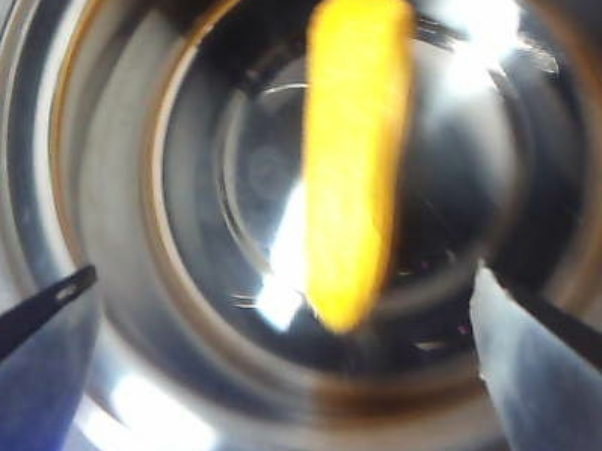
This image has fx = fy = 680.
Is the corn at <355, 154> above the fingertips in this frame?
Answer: yes
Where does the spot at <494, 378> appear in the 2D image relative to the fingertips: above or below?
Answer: below
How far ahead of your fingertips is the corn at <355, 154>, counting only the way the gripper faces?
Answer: 0.111m
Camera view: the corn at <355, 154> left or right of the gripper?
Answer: right
